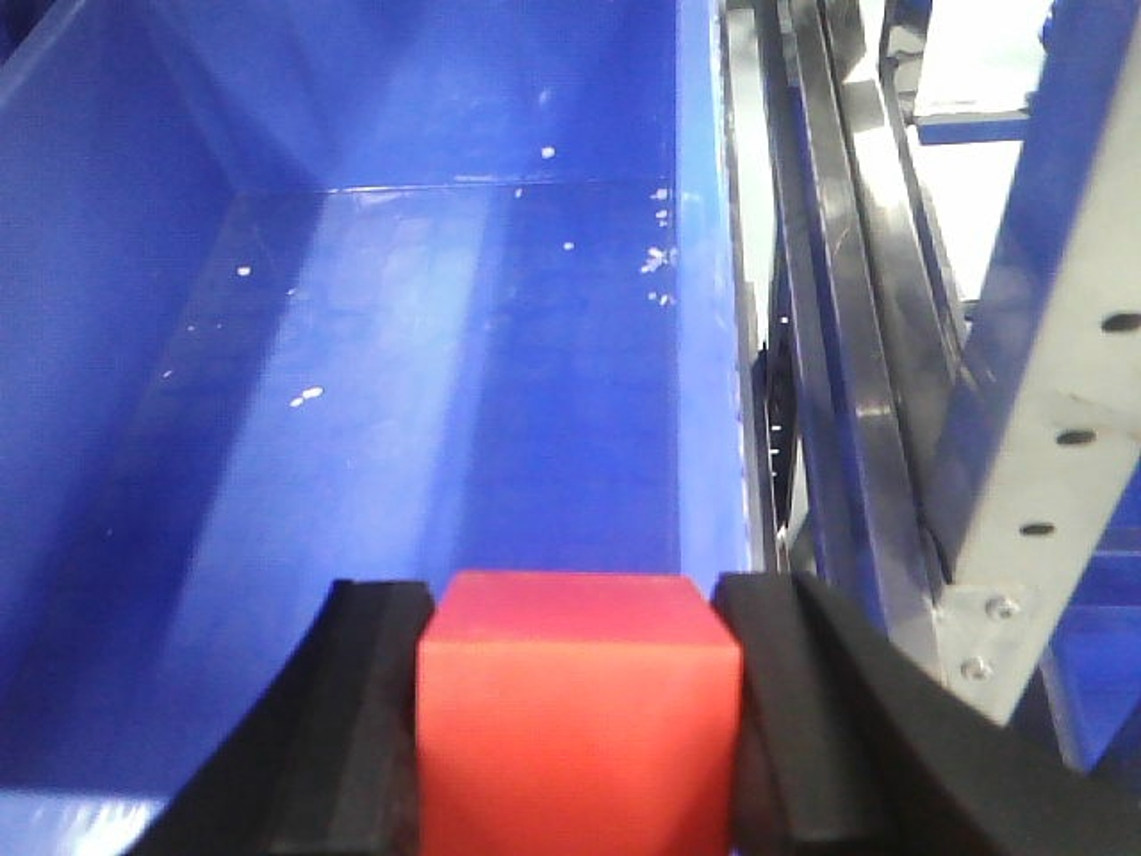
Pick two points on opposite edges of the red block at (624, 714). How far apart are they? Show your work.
True size ≈ 3.1 cm
Endpoints: (418, 714), (738, 714)
Apparent size = 738 - 418 = 320 px
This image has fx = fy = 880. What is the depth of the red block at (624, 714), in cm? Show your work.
Distance from the camera = focal length · true size / apparent size = 880 · 3.1 / 320 = 8.5 cm
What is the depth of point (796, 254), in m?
0.57
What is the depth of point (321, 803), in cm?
7.1
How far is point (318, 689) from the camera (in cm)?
8.6
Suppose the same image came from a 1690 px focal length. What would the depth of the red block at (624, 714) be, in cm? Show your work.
Distance from the camera = focal length · true size / apparent size = 1690 · 3.1 / 320 = 16.4 cm
